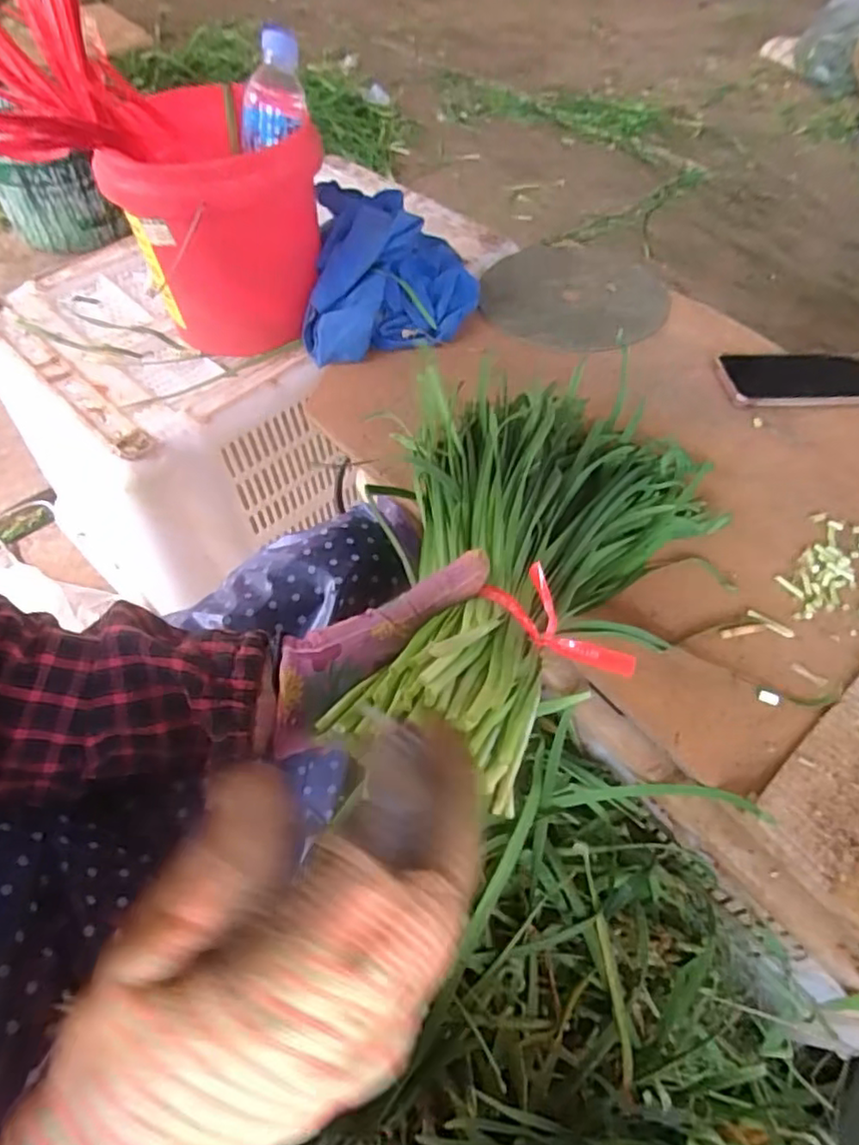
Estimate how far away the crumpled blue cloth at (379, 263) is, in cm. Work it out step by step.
Endpoints: (327, 181), (327, 366)
Real size ≈ 19.7 cm
Size in pixels = 366 - 181 = 185 px
Focal length ≈ 640 px
Depth = focal length * real size / size in pixels = 640 * 19.7 / 185 = 68.2 cm
